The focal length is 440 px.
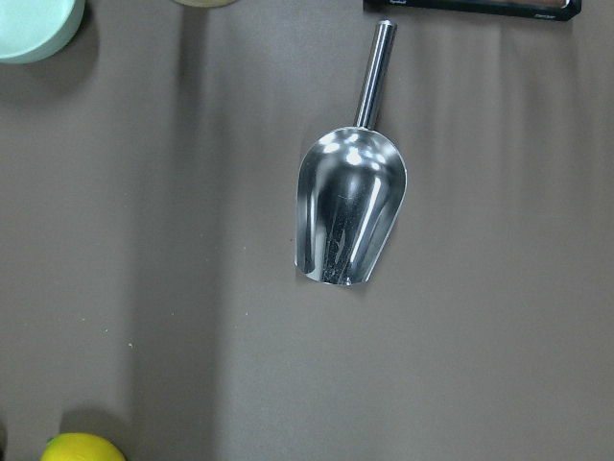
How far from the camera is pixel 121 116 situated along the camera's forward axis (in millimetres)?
431

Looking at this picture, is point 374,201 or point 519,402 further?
point 519,402

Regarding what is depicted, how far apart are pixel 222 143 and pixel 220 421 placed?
26.9 cm

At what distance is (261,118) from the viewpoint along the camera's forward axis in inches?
17.18

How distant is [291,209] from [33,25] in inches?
12.01

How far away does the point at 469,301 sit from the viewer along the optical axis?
0.440 metres

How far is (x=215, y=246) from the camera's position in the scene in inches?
17.00

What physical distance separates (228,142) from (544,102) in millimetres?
320

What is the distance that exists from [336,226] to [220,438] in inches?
9.17

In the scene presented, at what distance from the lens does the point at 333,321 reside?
1.425 ft

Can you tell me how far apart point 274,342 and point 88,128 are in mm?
275

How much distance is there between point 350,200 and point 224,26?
0.700 feet

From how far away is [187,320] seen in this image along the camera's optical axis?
1.408 feet

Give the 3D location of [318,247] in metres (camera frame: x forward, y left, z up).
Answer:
(0.419, -0.009, -0.017)

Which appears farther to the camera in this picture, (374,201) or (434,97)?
(434,97)

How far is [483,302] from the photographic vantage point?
1.444ft

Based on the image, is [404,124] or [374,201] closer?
[374,201]

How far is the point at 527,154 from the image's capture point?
445 mm

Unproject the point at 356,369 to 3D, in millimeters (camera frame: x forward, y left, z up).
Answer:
(434, -47, -137)

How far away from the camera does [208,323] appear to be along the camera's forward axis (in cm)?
43.0

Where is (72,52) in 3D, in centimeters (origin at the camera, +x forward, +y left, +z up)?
(43.1, 23.0, 17.2)
